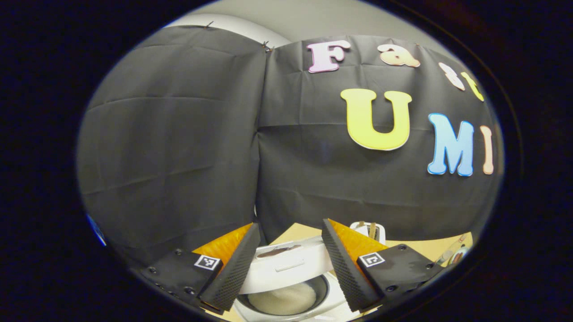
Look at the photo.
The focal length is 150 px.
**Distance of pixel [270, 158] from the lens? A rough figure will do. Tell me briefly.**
Somewhere near 78cm.

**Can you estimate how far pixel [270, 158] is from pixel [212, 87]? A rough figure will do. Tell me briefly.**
Just about 54cm.

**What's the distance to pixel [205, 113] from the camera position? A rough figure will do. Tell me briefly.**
Looks like 56cm.

